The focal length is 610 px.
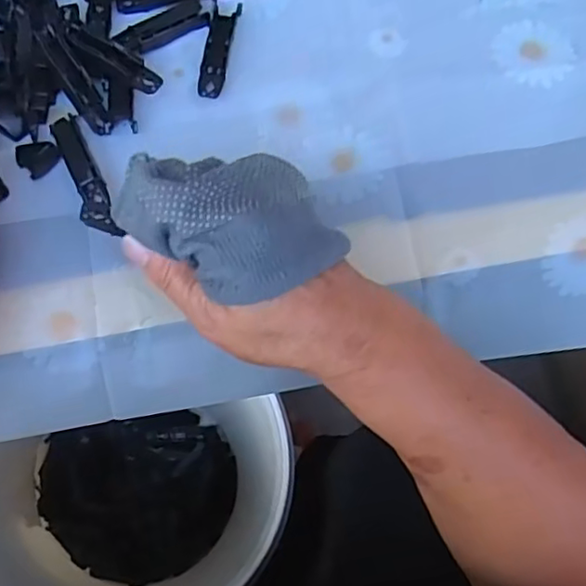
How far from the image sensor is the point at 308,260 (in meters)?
0.276

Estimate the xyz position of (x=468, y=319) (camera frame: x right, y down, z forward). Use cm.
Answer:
(9.5, 1.6, 36.6)

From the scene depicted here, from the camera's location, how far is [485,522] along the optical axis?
29.7 centimetres

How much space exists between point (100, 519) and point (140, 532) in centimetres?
5.3

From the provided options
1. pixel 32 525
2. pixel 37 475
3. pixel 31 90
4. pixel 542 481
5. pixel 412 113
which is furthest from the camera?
pixel 37 475

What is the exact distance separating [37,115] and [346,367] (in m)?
0.229

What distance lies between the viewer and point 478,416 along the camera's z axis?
0.292m

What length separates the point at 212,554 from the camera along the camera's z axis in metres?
0.706

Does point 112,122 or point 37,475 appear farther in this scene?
point 37,475

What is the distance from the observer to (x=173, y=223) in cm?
24.8

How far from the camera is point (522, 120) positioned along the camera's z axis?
0.391 m

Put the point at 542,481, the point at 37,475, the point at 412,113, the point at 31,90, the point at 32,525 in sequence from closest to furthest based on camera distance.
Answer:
1. the point at 542,481
2. the point at 31,90
3. the point at 412,113
4. the point at 32,525
5. the point at 37,475

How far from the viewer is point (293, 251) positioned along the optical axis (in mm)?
271

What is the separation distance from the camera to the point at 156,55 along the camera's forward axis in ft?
1.242

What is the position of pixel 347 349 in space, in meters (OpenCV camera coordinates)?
(0.023, 0.026, 0.282)

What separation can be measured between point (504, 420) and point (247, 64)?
0.249 metres

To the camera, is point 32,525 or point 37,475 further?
point 37,475

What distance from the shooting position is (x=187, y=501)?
28.62 inches

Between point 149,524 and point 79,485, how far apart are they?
0.336ft

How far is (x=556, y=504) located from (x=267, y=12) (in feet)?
1.047

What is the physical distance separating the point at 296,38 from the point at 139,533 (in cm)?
57.5

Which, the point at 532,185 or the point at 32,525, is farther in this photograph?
the point at 32,525

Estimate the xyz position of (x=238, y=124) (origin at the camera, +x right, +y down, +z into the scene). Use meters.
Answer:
(-0.035, -0.098, 0.371)
